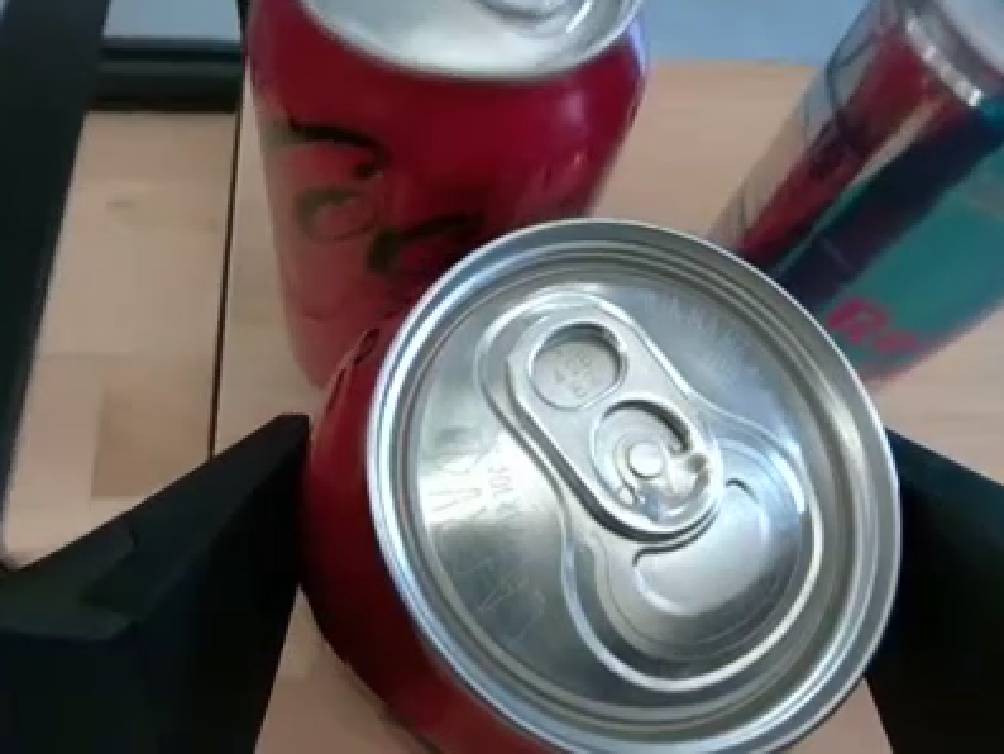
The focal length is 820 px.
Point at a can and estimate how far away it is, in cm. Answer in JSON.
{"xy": [446, 67], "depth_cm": 10.4}
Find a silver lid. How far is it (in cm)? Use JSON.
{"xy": [633, 464], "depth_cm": 7.6}
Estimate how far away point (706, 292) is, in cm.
8.8
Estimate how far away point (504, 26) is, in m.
0.11
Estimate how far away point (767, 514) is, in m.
0.08
